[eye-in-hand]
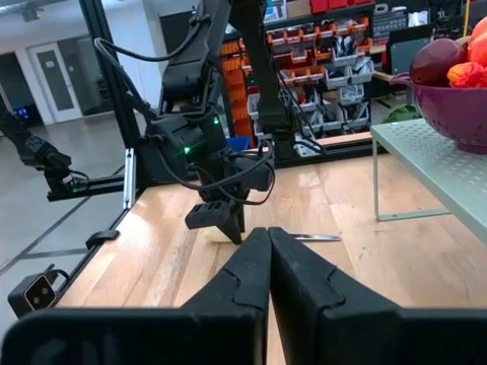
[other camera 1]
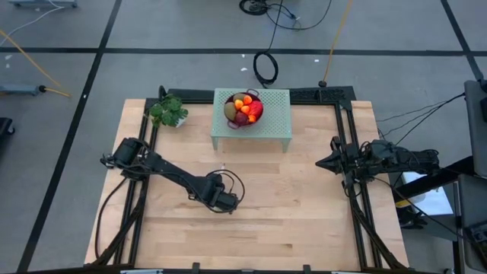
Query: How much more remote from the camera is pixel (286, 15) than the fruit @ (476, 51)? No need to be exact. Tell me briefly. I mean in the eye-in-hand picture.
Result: Around 185 cm, I think.
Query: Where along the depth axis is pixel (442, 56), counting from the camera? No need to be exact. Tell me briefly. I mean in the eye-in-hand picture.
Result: 30 cm.
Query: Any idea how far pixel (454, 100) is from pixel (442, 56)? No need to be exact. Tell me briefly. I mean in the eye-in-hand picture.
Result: My estimate is 5 cm.
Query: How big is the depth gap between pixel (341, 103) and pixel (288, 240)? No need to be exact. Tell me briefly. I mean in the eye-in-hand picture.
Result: About 221 cm further away.
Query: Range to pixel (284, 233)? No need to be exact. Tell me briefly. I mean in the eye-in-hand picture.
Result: Approximately 10 cm.
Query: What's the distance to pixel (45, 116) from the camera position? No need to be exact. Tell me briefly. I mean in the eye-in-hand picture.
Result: Around 465 cm.
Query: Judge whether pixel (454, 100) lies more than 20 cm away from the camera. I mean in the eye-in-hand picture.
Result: yep
